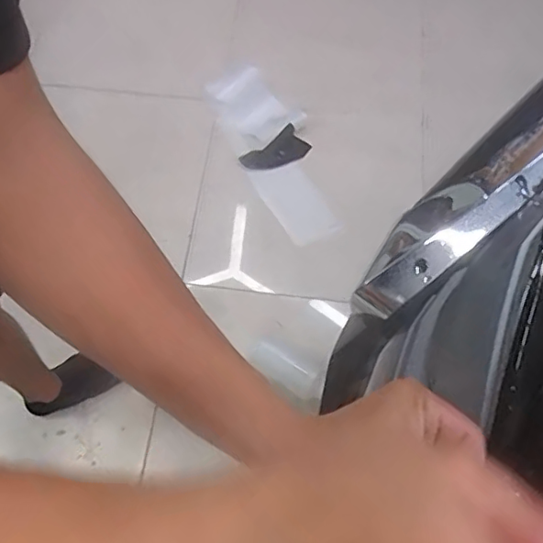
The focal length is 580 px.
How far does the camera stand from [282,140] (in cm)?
165.5

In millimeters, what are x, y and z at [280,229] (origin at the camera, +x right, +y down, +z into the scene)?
(23, -110, 1531)

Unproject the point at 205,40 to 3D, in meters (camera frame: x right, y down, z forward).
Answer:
(-0.274, -0.951, 2.388)

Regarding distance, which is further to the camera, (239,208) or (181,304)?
(239,208)

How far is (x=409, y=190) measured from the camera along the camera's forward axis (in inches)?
66.90

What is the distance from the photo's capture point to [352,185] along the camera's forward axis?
1.84m

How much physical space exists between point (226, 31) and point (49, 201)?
2247 millimetres

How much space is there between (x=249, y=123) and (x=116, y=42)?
103.9 centimetres

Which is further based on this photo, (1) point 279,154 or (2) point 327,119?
(2) point 327,119

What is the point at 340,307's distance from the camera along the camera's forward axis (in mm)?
1513

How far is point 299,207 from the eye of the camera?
1558mm

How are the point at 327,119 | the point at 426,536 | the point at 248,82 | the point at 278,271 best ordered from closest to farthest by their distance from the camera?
the point at 426,536 → the point at 278,271 → the point at 248,82 → the point at 327,119

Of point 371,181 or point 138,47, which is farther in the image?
point 138,47

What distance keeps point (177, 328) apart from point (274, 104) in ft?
4.78

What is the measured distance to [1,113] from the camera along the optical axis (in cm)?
30.6

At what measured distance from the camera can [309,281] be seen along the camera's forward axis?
153.9cm

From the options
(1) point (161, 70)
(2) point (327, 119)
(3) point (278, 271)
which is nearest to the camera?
(3) point (278, 271)

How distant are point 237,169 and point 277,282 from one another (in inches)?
13.77

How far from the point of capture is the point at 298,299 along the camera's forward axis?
4.994 feet

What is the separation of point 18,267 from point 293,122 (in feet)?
4.59

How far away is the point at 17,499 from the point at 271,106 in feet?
5.16

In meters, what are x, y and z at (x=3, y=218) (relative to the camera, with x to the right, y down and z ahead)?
(-0.151, -0.030, 0.325)

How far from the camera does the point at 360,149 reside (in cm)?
188.7
